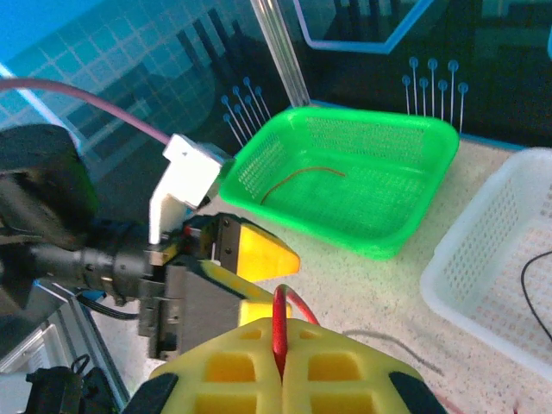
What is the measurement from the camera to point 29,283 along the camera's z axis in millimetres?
251

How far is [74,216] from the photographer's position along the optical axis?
8.70 inches

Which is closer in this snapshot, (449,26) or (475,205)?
(475,205)

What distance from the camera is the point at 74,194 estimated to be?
0.216m

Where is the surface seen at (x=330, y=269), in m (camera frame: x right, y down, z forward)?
(0.086, 0.095, 0.543)

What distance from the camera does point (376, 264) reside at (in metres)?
0.520

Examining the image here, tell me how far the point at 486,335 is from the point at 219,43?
71.4cm

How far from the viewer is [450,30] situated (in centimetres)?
52.9

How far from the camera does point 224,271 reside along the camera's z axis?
20.7 cm

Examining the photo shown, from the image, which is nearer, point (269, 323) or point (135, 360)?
point (269, 323)

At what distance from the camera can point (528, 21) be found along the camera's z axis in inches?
17.72

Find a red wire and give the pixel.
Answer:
[299,172]

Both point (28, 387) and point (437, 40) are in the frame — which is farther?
point (437, 40)

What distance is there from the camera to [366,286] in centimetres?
50.2

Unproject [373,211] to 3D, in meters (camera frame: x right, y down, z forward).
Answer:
(0.164, 0.002, 0.579)

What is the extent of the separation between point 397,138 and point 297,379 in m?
0.588

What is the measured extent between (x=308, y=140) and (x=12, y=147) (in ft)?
1.894

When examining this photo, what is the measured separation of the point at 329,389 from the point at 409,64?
0.683 m
